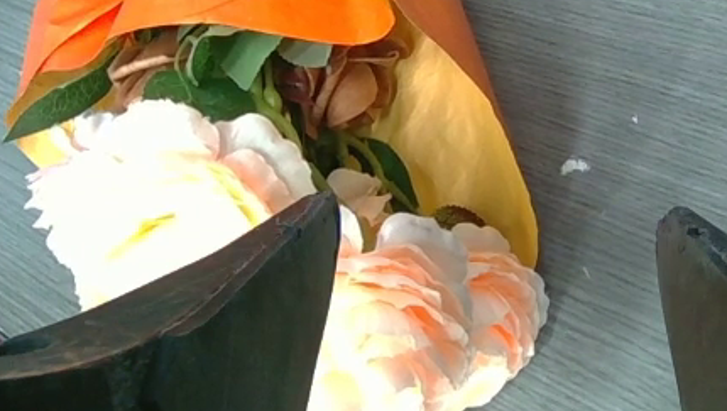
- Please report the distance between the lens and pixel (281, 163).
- The image puts pixel (281, 163) at a depth of 22.1 cm.
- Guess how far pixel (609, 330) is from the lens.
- Looking through the camera, pixel (609, 330) is about 24.6 cm away.
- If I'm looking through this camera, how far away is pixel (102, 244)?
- The distance between the lens and pixel (102, 244) is 21.8 cm.
